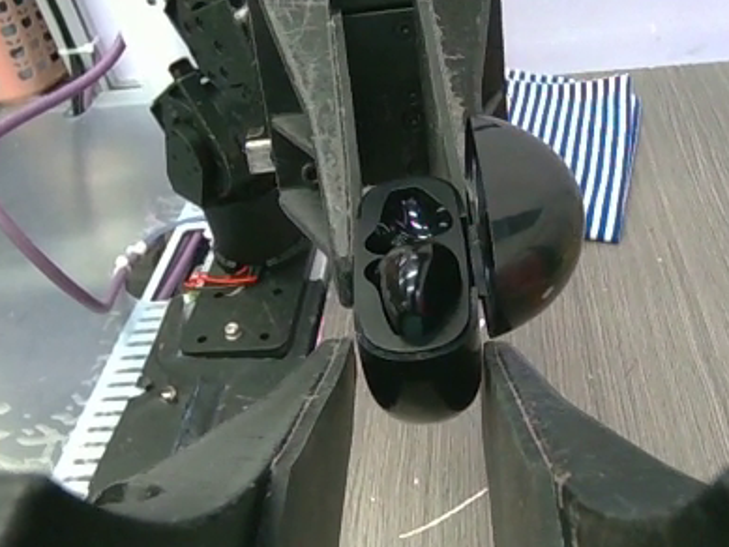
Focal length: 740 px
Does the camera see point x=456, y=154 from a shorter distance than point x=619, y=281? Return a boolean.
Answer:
true
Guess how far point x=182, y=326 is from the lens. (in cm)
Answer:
47.8cm
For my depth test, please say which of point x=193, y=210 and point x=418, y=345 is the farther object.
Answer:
point x=193, y=210
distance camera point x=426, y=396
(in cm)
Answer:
12.3cm
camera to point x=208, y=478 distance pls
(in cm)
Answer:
8.0cm
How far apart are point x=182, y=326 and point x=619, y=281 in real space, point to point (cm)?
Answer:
27.7cm
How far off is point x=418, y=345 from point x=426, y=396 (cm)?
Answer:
1.0cm
